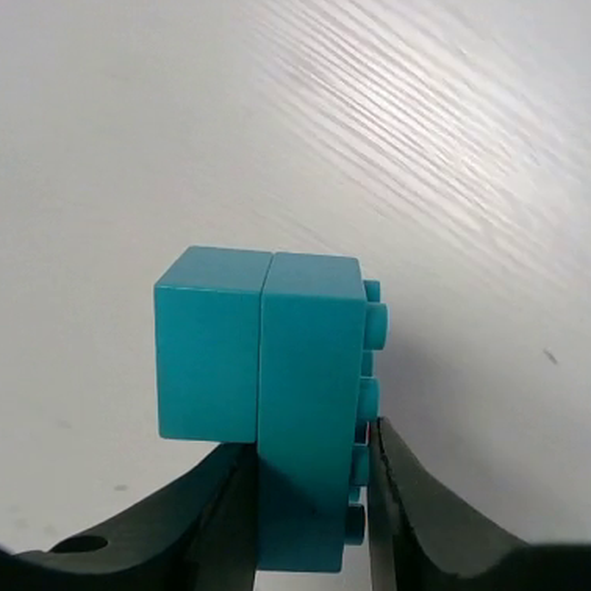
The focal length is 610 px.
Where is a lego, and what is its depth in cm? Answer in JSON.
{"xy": [208, 297], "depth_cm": 10.9}
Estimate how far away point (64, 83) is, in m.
0.25
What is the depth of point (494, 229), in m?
0.23
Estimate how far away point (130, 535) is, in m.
0.08
